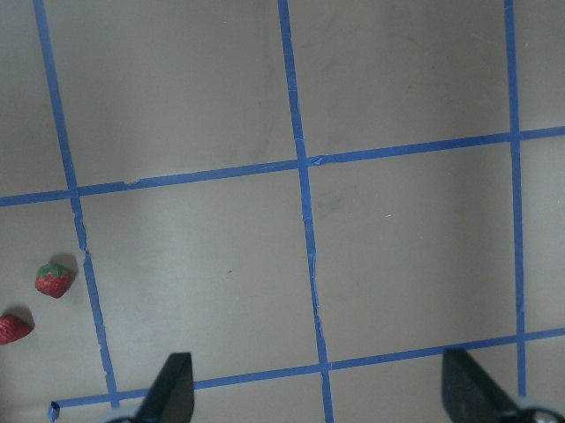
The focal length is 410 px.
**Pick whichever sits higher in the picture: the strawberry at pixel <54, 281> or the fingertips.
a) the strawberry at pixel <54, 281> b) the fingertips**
a) the strawberry at pixel <54, 281>

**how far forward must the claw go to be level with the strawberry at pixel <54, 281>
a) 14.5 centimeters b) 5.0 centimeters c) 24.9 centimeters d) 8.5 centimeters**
c) 24.9 centimeters

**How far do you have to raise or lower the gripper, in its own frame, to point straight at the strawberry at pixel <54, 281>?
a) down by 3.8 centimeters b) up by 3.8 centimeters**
a) down by 3.8 centimeters

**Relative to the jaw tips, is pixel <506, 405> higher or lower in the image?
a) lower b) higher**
a) lower

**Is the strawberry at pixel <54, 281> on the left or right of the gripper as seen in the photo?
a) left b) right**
a) left

